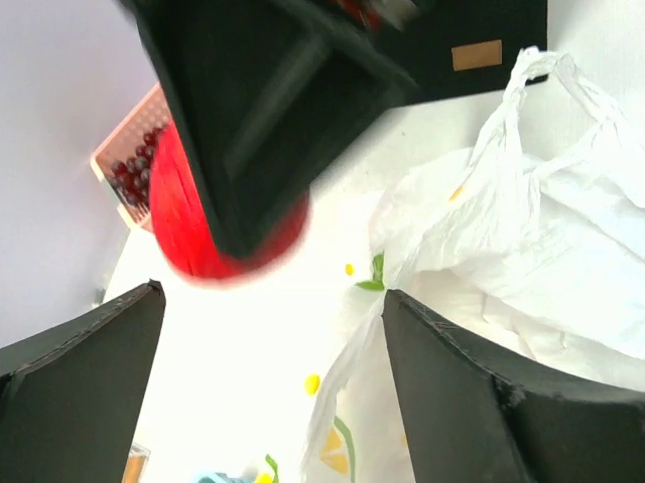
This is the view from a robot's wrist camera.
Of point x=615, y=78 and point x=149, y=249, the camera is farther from point x=149, y=249.
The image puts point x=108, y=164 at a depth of 66.9 cm.
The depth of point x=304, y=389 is 45.7 cm.
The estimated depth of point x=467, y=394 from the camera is 8.2 cm.
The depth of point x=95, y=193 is 66.3 cm.
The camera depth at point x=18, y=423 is 6.8 cm.
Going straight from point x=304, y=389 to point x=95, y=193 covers 46.2 cm.
